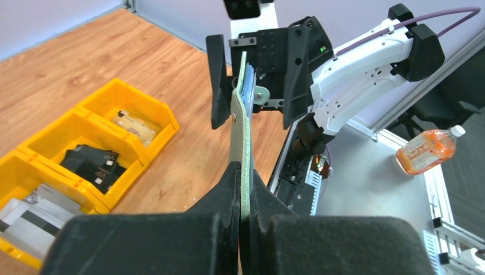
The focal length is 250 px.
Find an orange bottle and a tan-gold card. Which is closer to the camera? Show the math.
Orange bottle: pixel (425, 150), depth ≈ 75.6 cm
Tan-gold card: pixel (134, 124), depth ≈ 59.0 cm
Depths: 59.0 < 75.6
Closer: tan-gold card
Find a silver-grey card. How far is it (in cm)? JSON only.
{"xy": [25, 220], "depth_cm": 40.7}
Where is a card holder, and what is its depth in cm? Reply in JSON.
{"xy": [242, 132], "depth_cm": 12.3}
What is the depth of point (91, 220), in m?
0.03
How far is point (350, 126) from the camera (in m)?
0.89
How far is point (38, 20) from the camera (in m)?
0.64
